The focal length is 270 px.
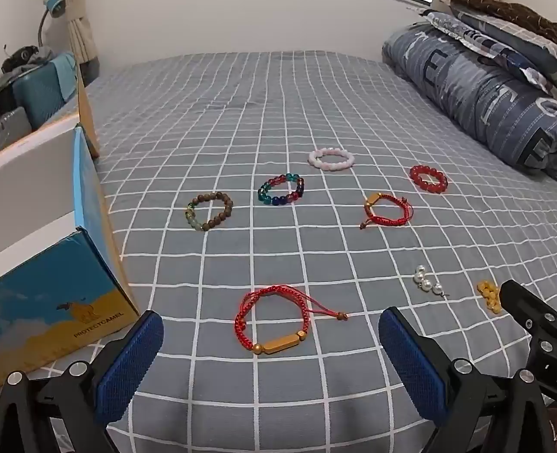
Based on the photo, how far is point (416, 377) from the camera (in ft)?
0.230

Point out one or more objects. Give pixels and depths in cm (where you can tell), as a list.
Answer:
- grey checked bed (273, 99): 67.9 cm
- red bead bracelet (428, 179)
- multicolour bead bracelet (281, 190)
- brown bead bracelet (210, 212)
- gold bar (281, 345): 19.0 cm
- pale pink bracelet (332, 159)

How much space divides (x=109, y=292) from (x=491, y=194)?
58.0 centimetres

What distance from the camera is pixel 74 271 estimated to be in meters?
0.139

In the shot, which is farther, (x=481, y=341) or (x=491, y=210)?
(x=491, y=210)

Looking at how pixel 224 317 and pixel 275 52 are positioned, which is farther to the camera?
pixel 275 52

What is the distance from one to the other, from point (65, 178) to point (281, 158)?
333 millimetres

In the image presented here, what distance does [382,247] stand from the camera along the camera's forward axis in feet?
0.918

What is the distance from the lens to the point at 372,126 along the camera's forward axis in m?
0.578

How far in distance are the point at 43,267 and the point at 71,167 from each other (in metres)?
0.231

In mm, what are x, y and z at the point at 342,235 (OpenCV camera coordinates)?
(72, 9, 290)

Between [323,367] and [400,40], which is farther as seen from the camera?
[400,40]

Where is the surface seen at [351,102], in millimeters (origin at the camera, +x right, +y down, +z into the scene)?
(217, -368, 709)

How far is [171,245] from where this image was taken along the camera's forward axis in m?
0.272

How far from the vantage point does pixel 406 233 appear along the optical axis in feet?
0.977

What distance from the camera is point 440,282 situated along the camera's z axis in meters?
0.247

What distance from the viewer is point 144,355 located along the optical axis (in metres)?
0.085

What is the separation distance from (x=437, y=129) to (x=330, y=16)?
76.0cm
